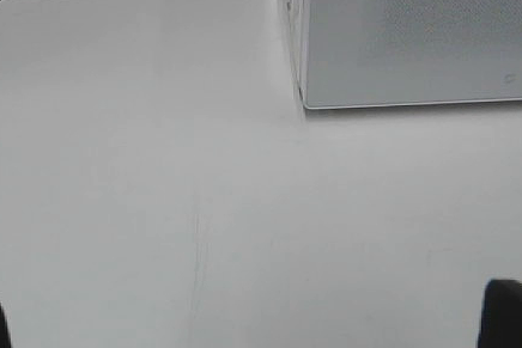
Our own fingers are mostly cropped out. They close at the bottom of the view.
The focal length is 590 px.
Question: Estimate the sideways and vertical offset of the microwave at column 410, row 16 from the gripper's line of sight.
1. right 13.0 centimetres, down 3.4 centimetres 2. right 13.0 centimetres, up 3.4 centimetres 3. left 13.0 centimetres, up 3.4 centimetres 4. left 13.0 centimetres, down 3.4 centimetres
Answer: 2

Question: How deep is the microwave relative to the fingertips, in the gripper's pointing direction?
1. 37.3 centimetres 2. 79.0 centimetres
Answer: 1

